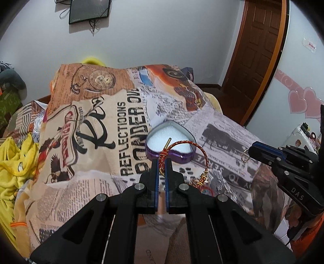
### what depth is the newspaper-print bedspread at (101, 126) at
About 26.9 cm from the camera.

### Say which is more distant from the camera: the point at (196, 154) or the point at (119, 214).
The point at (196, 154), it's more distant.

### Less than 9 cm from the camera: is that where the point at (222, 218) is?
yes

